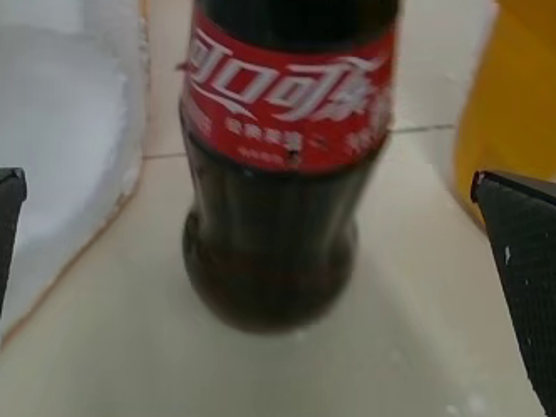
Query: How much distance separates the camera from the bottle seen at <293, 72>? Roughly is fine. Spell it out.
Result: One hundred forty-seven millimetres
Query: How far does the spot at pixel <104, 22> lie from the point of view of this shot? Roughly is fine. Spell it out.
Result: One hundred ninety-four millimetres
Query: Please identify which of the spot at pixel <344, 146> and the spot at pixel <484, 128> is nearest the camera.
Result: The spot at pixel <344, 146>
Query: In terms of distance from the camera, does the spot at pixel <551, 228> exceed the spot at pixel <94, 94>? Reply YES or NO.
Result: NO
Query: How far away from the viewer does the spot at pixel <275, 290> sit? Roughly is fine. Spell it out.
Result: Two hundred twelve millimetres
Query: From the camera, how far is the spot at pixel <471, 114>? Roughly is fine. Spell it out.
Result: Two hundred thirty-seven millimetres
